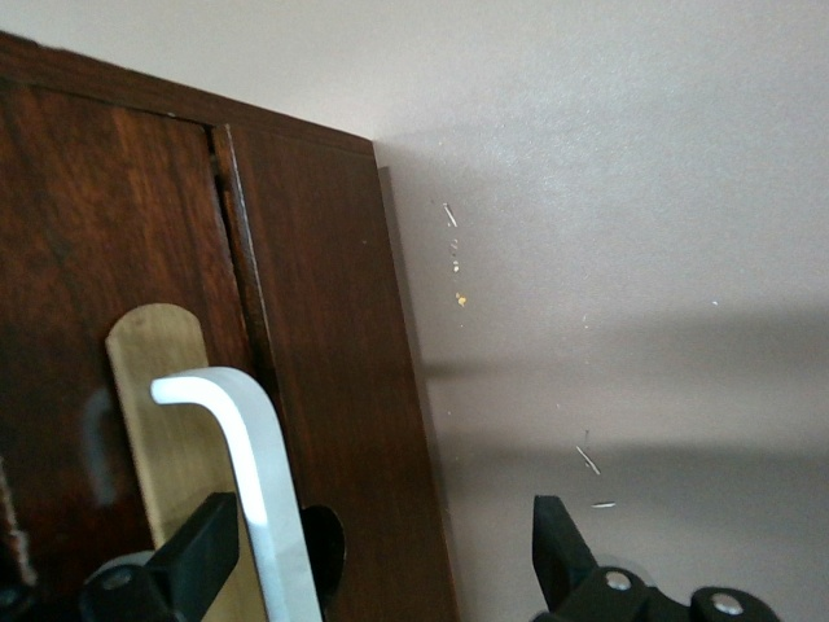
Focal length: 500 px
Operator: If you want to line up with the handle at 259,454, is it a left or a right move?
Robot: Left.
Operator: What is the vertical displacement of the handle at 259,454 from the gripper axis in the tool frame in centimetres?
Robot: Up: 3.0 cm.
